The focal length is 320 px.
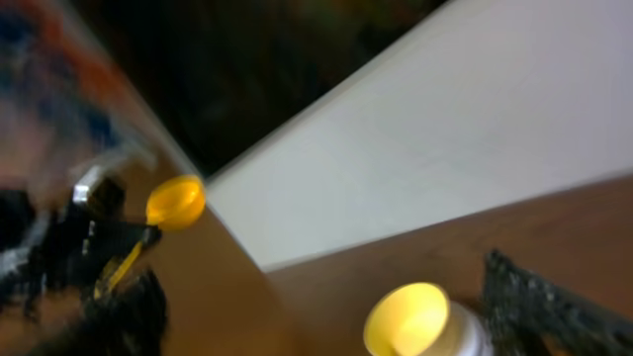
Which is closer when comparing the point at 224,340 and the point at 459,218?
the point at 459,218

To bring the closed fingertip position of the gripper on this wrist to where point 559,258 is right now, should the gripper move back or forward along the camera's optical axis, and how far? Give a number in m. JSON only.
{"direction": "forward", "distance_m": 0.339}

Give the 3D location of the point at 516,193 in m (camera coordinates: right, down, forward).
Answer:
(0.385, 0.033, 0.603)

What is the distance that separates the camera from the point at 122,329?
7.7 centimetres

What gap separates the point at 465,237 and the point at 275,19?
2.188ft

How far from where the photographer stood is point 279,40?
32.27 inches

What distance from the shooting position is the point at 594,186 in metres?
0.503

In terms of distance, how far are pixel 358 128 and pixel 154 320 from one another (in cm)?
64.8

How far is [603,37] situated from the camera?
44.5 centimetres

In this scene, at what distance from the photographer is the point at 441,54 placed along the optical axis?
555mm

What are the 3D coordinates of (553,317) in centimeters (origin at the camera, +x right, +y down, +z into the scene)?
(4.9, 2.9, 6.5)

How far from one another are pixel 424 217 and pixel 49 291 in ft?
2.166

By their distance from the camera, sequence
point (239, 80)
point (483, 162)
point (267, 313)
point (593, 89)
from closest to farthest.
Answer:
1. point (593, 89)
2. point (483, 162)
3. point (267, 313)
4. point (239, 80)

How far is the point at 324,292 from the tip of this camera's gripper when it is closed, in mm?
716

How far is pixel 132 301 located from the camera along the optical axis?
0.081 m

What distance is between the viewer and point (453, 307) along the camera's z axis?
386mm

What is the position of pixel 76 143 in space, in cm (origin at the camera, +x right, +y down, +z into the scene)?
(-69.7, -9.5, 93.6)

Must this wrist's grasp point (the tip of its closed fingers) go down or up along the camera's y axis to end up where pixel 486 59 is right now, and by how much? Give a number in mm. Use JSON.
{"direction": "up", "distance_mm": 227}

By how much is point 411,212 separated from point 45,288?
0.652 metres

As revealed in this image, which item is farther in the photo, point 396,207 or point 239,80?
point 239,80

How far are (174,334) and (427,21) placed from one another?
1.023 metres

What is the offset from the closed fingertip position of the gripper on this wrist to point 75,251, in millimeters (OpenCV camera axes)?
(-229, 38, 211)

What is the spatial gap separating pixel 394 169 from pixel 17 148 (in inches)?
38.43

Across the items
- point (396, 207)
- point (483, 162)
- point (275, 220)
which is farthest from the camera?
point (275, 220)

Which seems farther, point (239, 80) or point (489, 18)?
point (239, 80)

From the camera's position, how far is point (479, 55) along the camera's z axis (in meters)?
0.528

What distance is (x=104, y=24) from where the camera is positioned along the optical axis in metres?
1.062
